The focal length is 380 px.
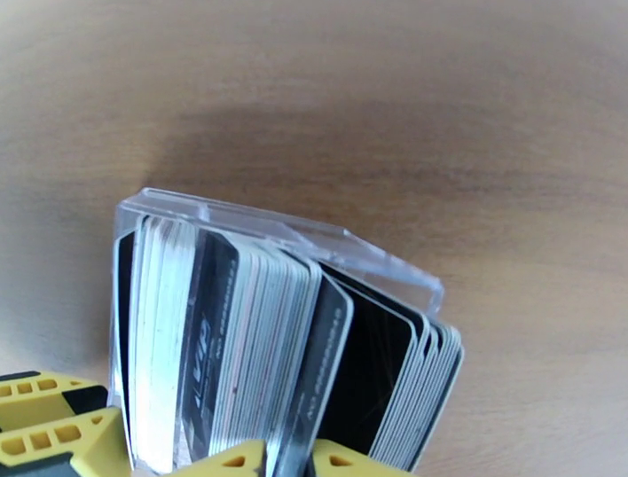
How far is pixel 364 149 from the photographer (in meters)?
0.148

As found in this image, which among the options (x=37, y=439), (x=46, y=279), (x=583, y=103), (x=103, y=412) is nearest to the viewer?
(x=37, y=439)

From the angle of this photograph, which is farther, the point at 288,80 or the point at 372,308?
the point at 288,80

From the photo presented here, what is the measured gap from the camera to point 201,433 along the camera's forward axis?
9.6 centimetres

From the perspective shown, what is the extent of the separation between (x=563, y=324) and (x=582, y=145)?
90 mm

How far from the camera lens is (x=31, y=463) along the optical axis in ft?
0.233

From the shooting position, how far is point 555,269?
0.489 feet

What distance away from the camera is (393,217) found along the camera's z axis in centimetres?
15.0

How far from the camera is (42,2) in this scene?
0.470ft

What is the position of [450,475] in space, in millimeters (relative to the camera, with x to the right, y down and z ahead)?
(78, 131, 166)

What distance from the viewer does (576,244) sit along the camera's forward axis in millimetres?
147

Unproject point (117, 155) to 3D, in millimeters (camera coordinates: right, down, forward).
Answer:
(-91, -39, 153)

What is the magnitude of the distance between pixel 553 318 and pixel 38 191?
0.896 ft

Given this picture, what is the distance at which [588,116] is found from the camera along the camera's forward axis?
0.139 metres

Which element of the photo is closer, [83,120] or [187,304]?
[187,304]

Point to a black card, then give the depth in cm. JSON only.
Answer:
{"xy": [316, 371], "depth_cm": 8.6}

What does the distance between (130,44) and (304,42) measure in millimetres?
85

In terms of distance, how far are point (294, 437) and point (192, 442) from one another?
0.126ft
